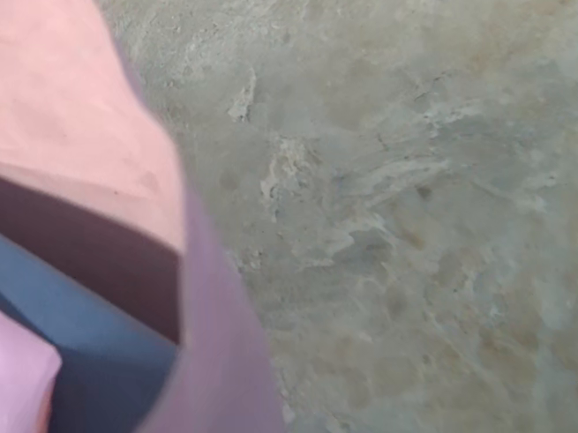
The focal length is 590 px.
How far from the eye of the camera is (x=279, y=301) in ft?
0.766

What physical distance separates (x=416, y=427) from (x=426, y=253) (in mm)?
54

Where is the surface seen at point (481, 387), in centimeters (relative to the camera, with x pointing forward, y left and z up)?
(21.7, -5.3, -4.8)

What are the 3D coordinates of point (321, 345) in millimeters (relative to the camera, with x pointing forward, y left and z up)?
(226, -7, -41)

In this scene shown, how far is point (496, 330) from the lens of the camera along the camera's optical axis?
22.3cm

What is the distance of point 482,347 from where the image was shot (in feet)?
0.726

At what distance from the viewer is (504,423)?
213mm

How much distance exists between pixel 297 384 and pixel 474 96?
0.121 metres

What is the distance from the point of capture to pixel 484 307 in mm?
225

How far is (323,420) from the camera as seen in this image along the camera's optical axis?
0.714 ft

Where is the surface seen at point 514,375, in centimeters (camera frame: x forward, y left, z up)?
(21.7, -6.3, -4.4)

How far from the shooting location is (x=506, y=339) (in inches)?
8.72

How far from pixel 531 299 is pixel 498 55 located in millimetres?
89

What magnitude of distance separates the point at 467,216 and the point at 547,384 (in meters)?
0.053

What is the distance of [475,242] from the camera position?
0.233 meters

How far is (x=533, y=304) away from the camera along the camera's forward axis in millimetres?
224

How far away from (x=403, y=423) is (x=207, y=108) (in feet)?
0.450
